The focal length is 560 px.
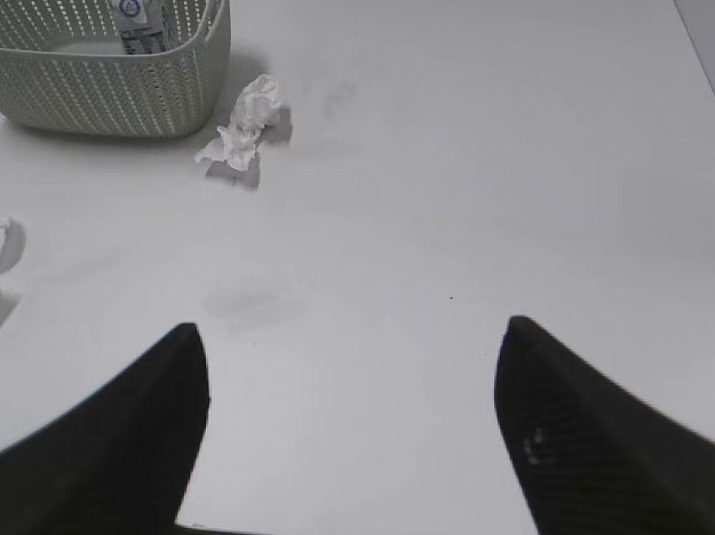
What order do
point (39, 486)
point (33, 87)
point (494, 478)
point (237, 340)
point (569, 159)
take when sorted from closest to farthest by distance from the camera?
point (39, 486) < point (494, 478) < point (237, 340) < point (33, 87) < point (569, 159)

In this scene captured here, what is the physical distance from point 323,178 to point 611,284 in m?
0.223

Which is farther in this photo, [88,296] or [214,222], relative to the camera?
[214,222]

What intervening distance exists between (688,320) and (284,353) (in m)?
0.259

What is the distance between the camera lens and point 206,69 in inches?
16.67

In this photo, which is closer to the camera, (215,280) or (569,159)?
(215,280)

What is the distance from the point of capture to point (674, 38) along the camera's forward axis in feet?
1.788

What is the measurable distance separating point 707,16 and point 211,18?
19.32 inches

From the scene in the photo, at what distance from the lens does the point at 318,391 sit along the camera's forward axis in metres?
0.340

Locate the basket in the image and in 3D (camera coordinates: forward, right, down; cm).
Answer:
(119, 81), at (39.7, -16.8, -13.2)

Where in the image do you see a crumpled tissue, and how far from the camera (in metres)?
(245, 133), 0.450 metres

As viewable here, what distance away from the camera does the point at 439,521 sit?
298 mm

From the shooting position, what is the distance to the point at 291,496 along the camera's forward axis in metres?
0.306

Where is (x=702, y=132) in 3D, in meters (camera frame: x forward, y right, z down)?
(0.467, 0.288, -0.113)

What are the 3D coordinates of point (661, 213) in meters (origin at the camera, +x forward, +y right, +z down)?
(0.417, 0.226, -0.040)

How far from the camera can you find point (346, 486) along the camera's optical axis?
0.309 metres

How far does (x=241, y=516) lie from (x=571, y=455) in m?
0.255

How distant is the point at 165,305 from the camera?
376mm

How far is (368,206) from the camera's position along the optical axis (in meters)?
0.424
